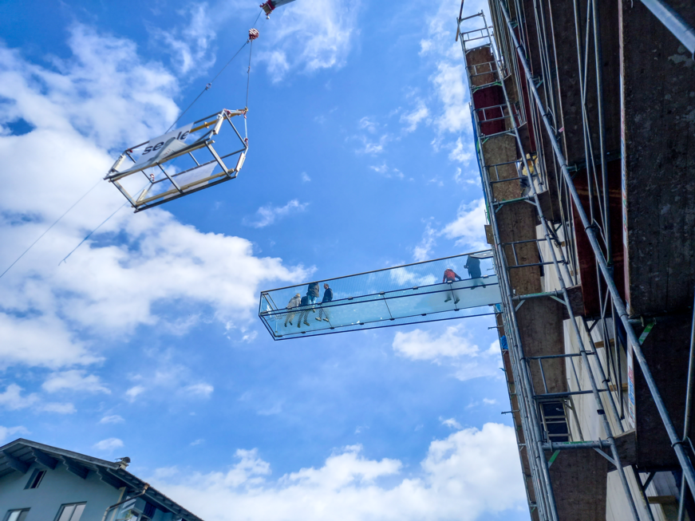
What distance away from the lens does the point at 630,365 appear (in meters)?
4.21

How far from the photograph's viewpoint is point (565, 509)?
22.0 ft

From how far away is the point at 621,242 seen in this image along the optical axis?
4534 mm

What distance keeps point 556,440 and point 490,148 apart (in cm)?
901

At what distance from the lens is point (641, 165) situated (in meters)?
2.94

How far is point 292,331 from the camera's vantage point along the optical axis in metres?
14.0

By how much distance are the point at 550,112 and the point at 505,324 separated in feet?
22.3

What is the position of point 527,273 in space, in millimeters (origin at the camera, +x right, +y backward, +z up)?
(4427, -9818, -317)

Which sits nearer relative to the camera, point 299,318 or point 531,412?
point 531,412

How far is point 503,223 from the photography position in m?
8.98

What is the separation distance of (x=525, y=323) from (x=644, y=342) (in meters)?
3.84

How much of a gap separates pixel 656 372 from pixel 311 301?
10.6m

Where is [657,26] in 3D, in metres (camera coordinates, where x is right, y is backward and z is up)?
(1.97, -2.53, 1.49)

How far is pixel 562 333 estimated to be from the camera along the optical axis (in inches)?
313

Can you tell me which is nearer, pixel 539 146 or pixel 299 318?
pixel 539 146

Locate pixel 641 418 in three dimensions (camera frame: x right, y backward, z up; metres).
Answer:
(3.24, -4.38, -1.74)

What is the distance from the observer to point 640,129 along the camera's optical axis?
2.83m

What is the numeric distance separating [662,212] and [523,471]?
15301mm

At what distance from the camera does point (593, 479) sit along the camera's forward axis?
6045mm

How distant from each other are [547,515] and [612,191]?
4832 millimetres

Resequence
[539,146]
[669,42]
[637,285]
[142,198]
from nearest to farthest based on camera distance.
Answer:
[669,42] < [637,285] < [539,146] < [142,198]

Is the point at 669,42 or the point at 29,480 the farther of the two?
the point at 29,480

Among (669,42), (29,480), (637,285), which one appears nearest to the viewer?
(669,42)
